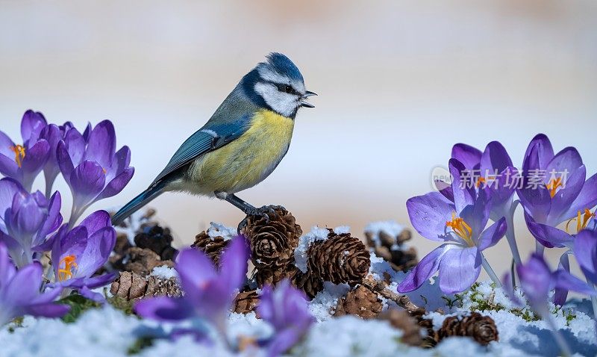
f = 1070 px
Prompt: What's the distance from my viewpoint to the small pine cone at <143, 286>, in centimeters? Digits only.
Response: 47.4

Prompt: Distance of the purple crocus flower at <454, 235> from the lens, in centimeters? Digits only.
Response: 46.5

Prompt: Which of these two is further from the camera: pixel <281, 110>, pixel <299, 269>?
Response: pixel <281, 110>

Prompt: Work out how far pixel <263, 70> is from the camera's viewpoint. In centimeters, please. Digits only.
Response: 70.1

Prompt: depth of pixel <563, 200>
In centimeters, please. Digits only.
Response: 45.3

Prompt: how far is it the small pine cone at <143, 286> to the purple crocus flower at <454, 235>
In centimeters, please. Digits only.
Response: 13.8

